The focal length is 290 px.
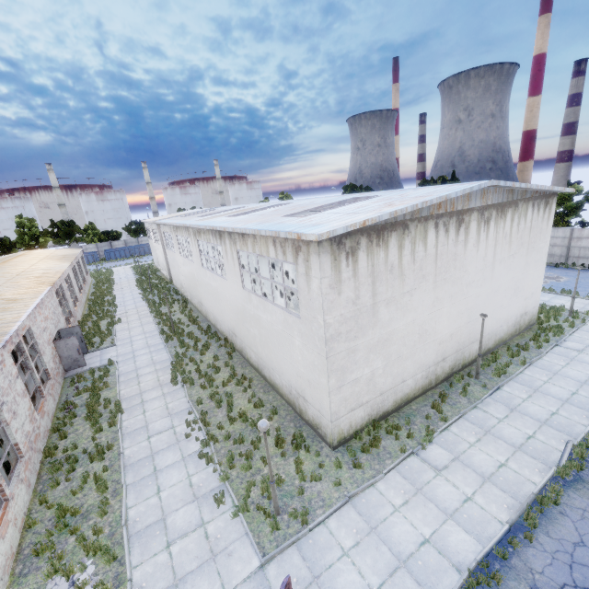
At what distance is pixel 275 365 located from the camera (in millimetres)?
13922

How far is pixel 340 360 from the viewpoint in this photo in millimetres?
10164

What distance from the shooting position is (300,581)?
24.2ft

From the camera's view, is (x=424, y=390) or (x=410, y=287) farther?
(x=424, y=390)

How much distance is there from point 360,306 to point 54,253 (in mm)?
44522

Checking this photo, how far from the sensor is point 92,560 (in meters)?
8.28

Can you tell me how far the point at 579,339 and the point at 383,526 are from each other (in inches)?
647

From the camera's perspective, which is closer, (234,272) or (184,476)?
(184,476)

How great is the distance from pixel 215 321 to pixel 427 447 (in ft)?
53.6

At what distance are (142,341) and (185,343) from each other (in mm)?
4212

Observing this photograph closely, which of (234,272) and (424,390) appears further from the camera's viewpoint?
(234,272)

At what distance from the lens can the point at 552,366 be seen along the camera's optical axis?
47.6 feet

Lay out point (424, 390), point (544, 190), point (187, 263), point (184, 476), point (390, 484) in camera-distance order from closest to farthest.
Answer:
point (390, 484), point (184, 476), point (424, 390), point (544, 190), point (187, 263)

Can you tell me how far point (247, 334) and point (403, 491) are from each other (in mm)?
10261

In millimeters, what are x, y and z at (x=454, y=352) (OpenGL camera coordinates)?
(7667, -2806, -14141)

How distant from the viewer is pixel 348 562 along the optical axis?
25.1 ft

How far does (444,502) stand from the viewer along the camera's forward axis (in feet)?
29.1

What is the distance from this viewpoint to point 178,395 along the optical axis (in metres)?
15.3

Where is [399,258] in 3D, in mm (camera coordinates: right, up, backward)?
(3807, 1313, -10641)

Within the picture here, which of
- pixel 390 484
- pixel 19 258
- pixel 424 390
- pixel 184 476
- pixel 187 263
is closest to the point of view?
pixel 390 484

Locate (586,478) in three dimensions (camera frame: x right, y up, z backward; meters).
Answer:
(9.06, -5.69, -9.13)

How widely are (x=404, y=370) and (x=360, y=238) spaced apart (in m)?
6.24

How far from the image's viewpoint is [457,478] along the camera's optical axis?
951 cm
